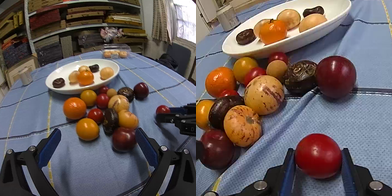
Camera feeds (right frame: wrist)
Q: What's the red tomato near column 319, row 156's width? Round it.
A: about 3 cm
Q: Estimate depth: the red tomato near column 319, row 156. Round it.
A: about 10 cm
